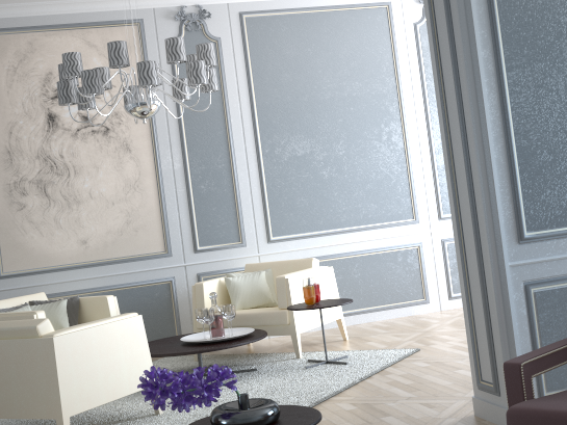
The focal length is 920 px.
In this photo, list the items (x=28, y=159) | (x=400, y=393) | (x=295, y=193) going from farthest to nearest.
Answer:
(x=295, y=193) → (x=28, y=159) → (x=400, y=393)

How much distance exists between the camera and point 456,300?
767 centimetres

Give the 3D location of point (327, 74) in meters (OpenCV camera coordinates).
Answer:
(0.35, -1.12, 7.43)

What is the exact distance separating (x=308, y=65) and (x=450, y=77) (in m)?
3.58

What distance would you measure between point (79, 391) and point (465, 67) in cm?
231

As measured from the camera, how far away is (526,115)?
3.81 m

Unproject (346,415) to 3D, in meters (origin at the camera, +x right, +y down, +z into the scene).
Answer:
(0.30, 0.95, 4.36)

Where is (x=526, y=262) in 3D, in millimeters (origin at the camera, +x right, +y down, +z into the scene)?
(993, 203, 3787)

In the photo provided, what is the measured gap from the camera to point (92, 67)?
6.94 m

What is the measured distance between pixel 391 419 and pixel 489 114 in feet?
4.71

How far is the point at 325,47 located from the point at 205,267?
2021 millimetres

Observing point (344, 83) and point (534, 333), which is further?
point (344, 83)

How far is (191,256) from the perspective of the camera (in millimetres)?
7105

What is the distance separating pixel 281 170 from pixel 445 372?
2.69m

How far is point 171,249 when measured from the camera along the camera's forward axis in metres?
7.07

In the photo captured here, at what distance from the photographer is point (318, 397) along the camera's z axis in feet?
15.6

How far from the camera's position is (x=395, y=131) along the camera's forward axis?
758cm

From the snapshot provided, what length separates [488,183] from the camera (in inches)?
149

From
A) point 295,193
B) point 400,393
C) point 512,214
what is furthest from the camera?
point 295,193

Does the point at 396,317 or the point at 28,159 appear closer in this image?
the point at 28,159

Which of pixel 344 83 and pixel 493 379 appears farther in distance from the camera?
pixel 344 83

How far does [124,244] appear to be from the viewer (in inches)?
275

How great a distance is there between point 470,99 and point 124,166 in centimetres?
378
